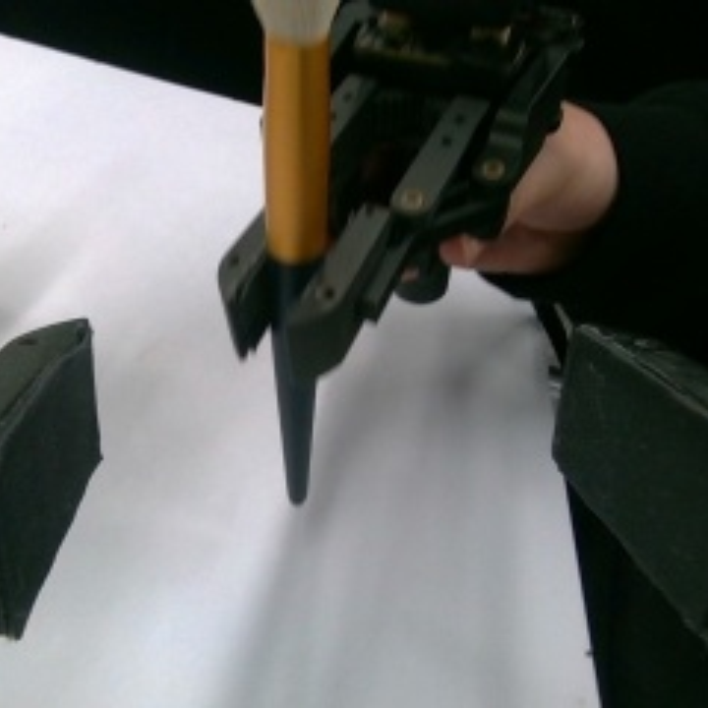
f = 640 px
<question>Could you estimate how far the gold ferrule is from the camera (inches)? Roughly is fine.</question>
<answer>4 inches</answer>
